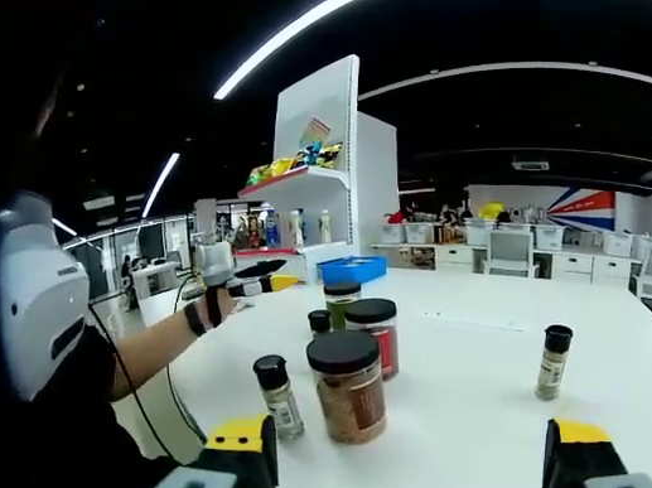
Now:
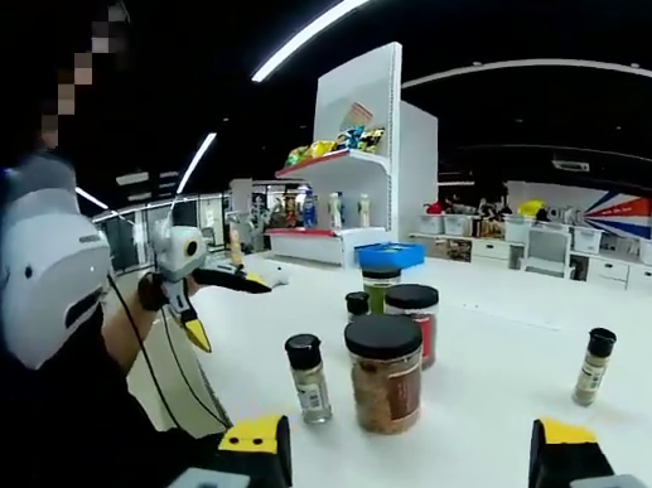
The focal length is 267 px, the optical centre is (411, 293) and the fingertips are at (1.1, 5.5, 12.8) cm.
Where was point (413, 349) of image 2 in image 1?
[370, 362]
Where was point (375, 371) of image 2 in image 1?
[338, 385]
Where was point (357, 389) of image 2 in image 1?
[324, 403]
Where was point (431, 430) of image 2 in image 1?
[398, 437]
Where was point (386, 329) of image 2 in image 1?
[345, 345]
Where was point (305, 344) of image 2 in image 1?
[272, 364]
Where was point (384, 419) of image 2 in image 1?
[352, 429]
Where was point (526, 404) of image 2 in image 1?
[494, 404]
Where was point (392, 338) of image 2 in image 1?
[351, 353]
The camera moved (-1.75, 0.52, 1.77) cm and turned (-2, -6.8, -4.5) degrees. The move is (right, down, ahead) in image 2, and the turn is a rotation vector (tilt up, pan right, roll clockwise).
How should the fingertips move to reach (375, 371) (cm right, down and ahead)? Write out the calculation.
Match in image 1: (338, 385)
Lens distortion: too large to triangulate
Depth by eye ≈ 25.8 cm
Right of the camera ≈ -3.6 cm
Down from the camera ≈ 7.8 cm
From the fingertips = (right, down, depth) - fingertips = (-3.6, 7.8, 25.8) - (1.1, 5.5, 12.8) = (-4.7, 2.3, 13.0) cm
Between the fingers? no
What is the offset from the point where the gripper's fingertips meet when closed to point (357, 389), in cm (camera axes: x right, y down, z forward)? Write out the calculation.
Match in image 1: (324, 403)
Lens distortion: too large to triangulate
Depth by eye ≈ 27.7 cm
Right of the camera ≈ -5.9 cm
Down from the camera ≈ 10.6 cm
From the fingertips = (right, down, depth) - fingertips = (-5.9, 10.6, 27.7) - (1.1, 5.5, 12.8) = (-7.0, 5.1, 14.9) cm
Between the fingers? no
